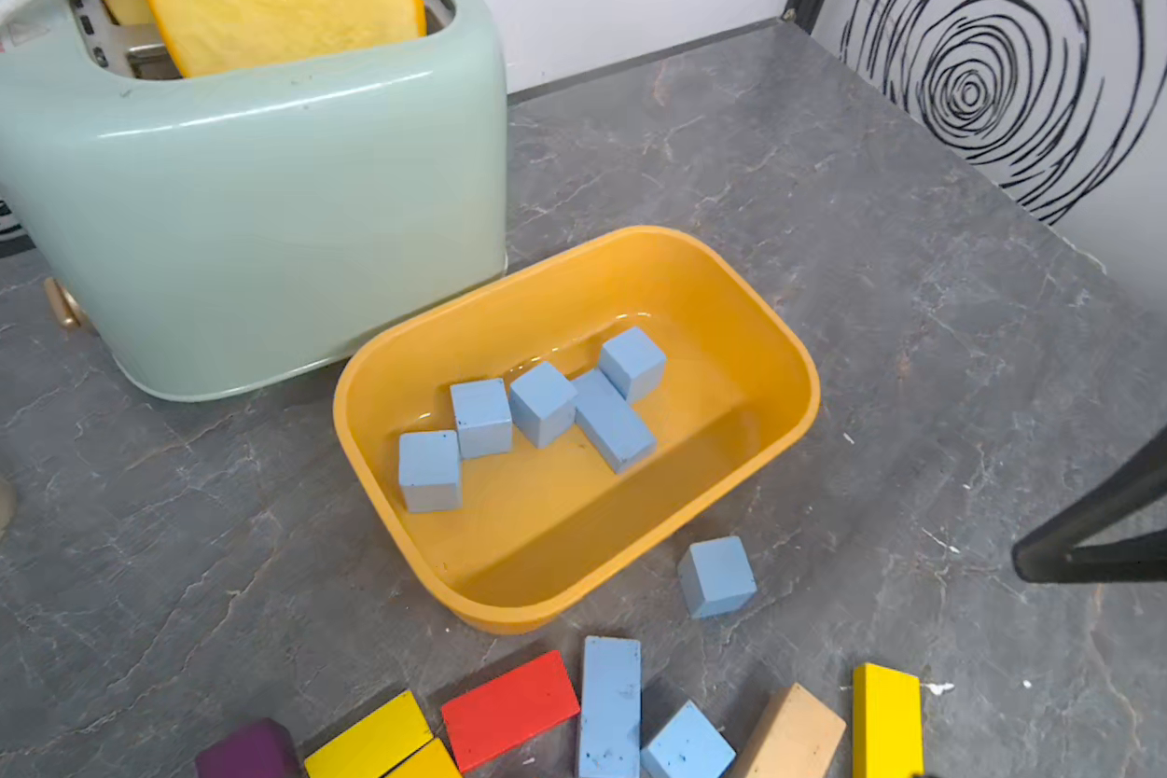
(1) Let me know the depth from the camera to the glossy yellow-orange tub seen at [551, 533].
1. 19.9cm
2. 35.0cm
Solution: 2
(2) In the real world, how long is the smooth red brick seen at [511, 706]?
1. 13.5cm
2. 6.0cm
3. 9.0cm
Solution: 2
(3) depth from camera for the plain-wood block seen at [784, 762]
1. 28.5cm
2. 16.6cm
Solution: 1
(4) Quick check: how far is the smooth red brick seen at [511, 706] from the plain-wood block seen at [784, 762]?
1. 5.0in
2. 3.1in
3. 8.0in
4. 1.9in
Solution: 1
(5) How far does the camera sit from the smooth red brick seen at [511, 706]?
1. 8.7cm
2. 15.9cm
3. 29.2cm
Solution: 3
